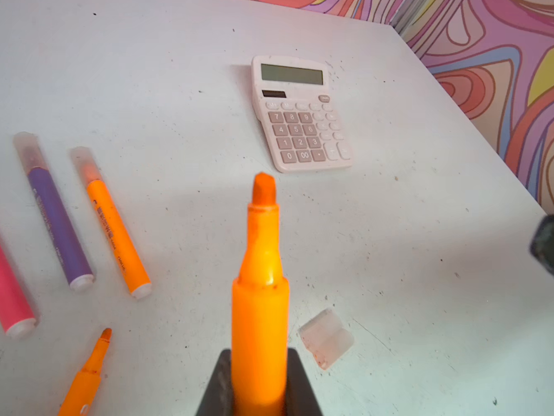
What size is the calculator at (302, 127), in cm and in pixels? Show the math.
Physical size ≈ 14.7 cm
Edge pixels: (280, 56), (316, 170)
Size in the image = √((316 − 280)² + (170 − 56)²) = 120 px
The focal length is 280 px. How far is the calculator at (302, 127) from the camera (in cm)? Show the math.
Depth = focal length × physical size / size in the image = 280 × 14.7 / 120 = 34.3 cm
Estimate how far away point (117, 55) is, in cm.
32.6
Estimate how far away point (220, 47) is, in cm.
40.2
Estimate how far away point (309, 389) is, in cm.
6.6
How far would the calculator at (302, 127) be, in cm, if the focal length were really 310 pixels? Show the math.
Depth = focal length × physical size / size in the image = 310 × 14.7 / 120 = 38.0 cm
